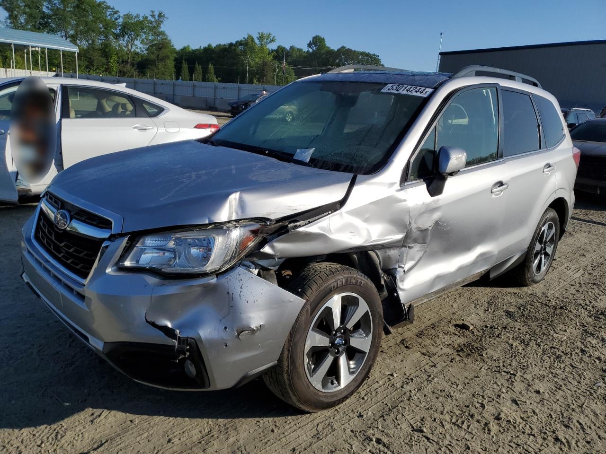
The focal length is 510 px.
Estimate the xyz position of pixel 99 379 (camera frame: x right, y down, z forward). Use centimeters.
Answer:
(-118, 88, 297)

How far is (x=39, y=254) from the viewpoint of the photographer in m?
2.81

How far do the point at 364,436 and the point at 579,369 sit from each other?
1738 millimetres

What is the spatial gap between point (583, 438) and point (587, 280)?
288 centimetres

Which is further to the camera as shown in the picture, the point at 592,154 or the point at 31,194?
the point at 592,154

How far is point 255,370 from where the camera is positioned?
7.87ft

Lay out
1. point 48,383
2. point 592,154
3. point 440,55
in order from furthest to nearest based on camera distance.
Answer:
point 440,55 > point 592,154 > point 48,383

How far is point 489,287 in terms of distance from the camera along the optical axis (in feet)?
16.1

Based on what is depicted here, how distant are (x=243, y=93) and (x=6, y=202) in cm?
4138

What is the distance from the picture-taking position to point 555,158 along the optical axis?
454 cm

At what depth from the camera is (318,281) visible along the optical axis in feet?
8.34

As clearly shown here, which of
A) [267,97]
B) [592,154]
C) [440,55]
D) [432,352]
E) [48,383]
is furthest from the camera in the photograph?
[440,55]

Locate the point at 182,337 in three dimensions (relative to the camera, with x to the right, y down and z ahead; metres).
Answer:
(-0.52, 0.48, 2.21)

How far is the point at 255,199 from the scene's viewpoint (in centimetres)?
246

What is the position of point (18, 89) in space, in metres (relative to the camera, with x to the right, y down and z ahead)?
(-3.42, -1.65, 6.18)

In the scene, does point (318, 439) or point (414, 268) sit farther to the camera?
point (414, 268)

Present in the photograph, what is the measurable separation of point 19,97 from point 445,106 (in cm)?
519

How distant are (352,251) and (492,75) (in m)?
2.66

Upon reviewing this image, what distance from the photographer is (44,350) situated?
3.21 m

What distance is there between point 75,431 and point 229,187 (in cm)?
142

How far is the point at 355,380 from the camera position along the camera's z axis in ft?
9.52

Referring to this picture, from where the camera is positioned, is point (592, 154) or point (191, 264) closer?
point (191, 264)

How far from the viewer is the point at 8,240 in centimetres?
517
